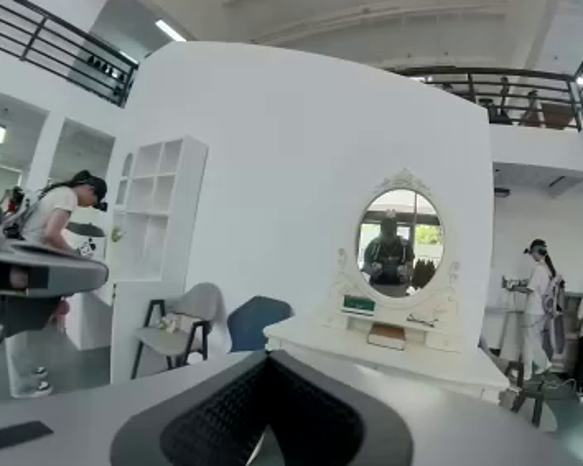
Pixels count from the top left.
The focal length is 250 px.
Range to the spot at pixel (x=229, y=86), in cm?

around 197.8cm

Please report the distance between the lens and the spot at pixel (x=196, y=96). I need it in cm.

around 216.2cm

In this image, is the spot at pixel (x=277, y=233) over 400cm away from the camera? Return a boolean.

false

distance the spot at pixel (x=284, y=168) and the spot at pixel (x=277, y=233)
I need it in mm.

around 428mm

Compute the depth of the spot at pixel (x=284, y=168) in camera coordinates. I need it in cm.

around 160.9cm

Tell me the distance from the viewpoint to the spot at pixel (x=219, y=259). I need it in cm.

around 176.5cm

